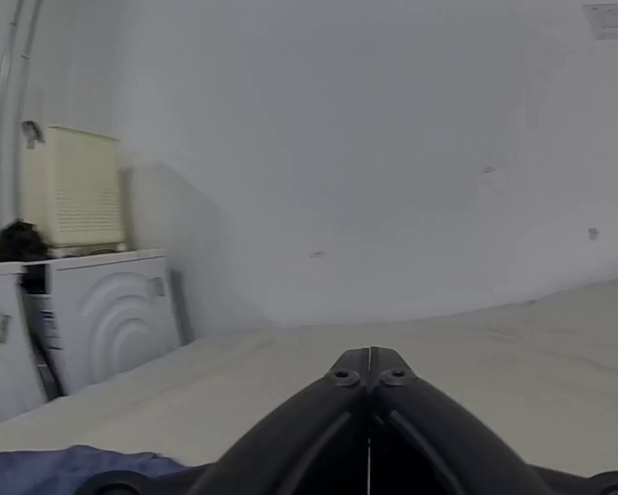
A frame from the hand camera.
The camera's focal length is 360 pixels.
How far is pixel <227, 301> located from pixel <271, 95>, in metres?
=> about 0.83 m
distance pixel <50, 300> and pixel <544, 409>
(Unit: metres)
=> about 1.13 m
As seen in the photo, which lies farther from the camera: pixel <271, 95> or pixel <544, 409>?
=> pixel <271, 95>
